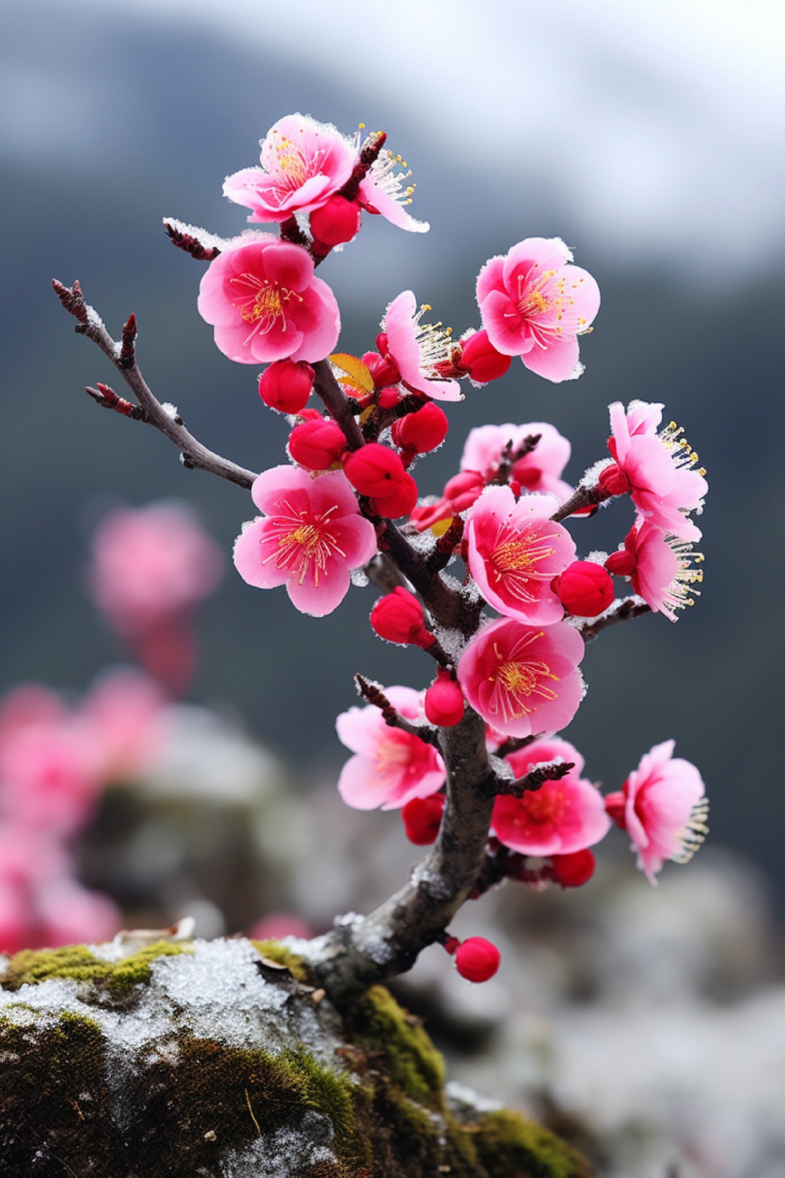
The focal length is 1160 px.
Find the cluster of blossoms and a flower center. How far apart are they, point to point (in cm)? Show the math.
Cluster of blossoms: pixel (461, 521), depth ≈ 20.7 cm
Flower center: pixel (305, 545), depth ≈ 19.9 cm
Gap across the image ≈ 2.8 cm
Depth gap = 20.7 − 19.9 = 0.8 cm
Straight-line distance = √(gap across the image² + depth gap²) = √(2.8² + 0.8²) = 2.9 cm
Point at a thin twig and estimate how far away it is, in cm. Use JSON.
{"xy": [146, 397], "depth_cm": 20.3}
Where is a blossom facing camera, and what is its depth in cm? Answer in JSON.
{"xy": [304, 539], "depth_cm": 19.8}
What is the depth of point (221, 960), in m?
0.247
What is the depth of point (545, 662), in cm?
20.3
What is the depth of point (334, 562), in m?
0.200
